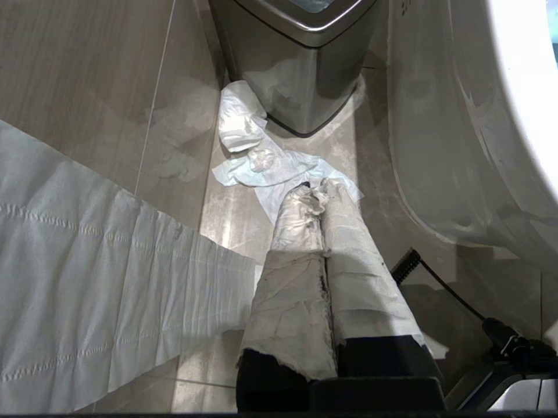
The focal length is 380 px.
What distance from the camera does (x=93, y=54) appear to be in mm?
298

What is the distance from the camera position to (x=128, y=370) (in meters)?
0.229

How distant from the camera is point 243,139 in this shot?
27.47 inches

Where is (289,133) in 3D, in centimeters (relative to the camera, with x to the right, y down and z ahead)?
(2.1, -14.5, 73.7)

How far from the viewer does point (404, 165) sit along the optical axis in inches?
28.71

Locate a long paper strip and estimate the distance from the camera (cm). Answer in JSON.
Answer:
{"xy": [40, 261], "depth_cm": 14.3}

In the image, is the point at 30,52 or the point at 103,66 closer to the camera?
the point at 30,52

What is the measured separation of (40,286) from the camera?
144mm

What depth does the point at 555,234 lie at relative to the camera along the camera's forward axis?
0.283 meters

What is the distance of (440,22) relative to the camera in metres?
0.445

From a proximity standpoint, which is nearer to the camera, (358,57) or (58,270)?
(58,270)

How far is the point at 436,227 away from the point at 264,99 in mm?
401

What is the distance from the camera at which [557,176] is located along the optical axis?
0.872 feet

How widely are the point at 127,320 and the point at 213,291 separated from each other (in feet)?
0.705

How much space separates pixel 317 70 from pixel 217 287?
12.55 inches

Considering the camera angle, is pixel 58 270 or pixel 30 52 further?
pixel 30 52

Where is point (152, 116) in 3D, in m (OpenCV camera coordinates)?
(-0.141, -0.103, 0.431)

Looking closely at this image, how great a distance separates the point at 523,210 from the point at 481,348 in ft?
1.625
